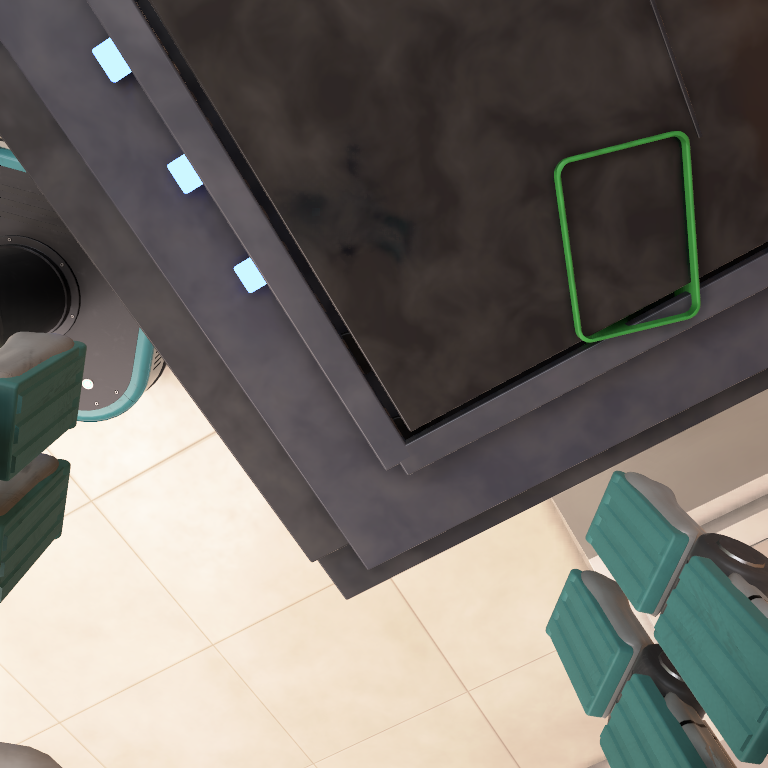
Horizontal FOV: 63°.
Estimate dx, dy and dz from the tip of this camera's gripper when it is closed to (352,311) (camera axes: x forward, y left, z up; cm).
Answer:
(29.9, 1.2, 7.9)

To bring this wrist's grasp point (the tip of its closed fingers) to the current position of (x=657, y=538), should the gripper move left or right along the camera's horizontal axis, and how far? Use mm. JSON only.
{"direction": "right", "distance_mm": 65}

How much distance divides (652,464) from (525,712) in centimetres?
88.9

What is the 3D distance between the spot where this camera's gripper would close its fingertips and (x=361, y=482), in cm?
38.0

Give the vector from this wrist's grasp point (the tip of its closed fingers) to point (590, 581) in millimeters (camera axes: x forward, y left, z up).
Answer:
(4, -60, -20)

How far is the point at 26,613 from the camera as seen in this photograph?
5.173 ft

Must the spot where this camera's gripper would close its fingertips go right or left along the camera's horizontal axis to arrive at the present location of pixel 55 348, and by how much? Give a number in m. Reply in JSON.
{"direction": "left", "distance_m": 0.053}

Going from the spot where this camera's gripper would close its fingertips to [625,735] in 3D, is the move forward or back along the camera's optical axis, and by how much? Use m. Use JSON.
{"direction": "back", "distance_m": 0.025}

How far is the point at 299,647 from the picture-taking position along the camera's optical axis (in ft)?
5.42

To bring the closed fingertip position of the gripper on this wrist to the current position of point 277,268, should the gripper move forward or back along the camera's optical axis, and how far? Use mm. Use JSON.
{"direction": "forward", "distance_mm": 287}

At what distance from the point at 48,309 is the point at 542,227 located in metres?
0.91

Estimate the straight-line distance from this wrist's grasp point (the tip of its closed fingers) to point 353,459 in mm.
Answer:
370

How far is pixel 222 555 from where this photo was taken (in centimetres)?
154.7

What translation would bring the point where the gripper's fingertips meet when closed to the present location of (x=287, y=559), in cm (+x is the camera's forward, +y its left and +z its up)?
(141.4, 23.1, -41.1)

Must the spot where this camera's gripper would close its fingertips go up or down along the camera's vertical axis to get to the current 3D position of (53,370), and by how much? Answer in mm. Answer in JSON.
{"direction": "up", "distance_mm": 30}

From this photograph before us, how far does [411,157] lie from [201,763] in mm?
1910

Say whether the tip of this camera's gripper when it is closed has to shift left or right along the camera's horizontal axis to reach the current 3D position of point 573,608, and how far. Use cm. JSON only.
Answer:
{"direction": "right", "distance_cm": 5.6}

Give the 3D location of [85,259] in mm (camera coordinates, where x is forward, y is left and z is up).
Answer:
(1099, 525, 219)

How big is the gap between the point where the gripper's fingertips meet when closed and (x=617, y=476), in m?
0.07

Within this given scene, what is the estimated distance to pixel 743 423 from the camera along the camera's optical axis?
129.8 centimetres
